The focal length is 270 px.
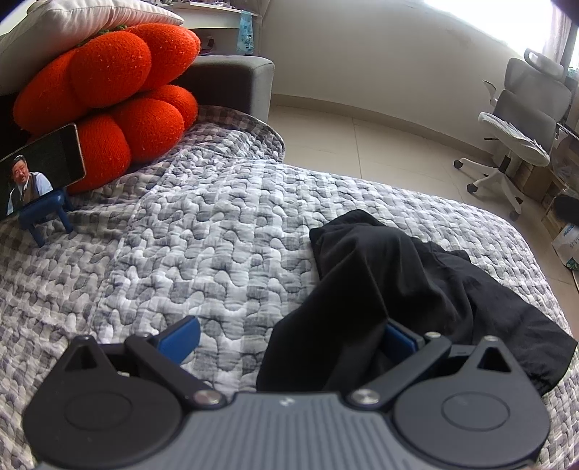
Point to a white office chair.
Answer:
[513, 137]

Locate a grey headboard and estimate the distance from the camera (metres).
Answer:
(227,86), 0.510 metres

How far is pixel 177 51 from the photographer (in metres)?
0.323

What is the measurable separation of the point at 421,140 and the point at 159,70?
2.091m

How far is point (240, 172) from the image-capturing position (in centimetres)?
38.2

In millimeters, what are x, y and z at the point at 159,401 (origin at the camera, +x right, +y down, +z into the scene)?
(-33, 38, 58)

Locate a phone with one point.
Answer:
[39,169]

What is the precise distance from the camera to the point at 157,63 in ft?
1.033

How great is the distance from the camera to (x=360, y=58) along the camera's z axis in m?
1.593

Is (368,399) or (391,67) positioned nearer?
(368,399)

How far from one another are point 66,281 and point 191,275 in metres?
0.168

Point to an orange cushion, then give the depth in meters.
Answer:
[119, 90], 0.293 meters

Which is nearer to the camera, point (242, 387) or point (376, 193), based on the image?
point (242, 387)

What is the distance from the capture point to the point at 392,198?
1.279 ft

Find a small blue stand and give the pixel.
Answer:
[45, 213]

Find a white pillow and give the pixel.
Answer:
(72, 18)

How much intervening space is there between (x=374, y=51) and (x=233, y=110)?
1.736 meters

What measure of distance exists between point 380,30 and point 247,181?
2014mm

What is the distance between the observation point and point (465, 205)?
1.380 feet

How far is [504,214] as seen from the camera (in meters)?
1.274

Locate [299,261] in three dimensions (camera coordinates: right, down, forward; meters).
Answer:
(0.014, 0.007, 0.278)

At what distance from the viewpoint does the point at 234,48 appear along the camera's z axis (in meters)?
1.365
